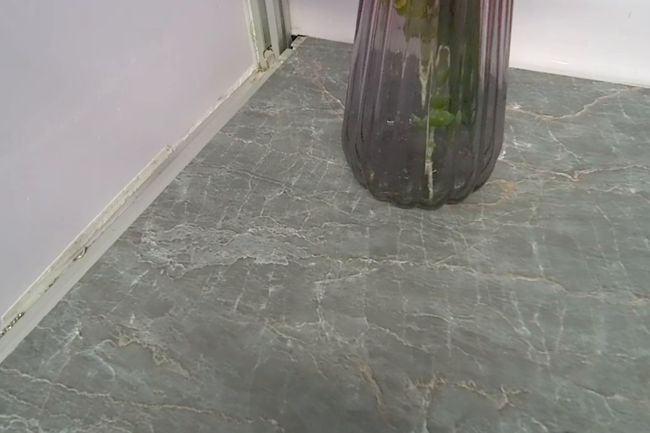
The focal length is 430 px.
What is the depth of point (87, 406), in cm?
20.0
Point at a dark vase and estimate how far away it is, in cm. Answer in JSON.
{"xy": [432, 33], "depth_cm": 22.2}
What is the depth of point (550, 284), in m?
0.231
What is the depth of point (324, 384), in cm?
20.1
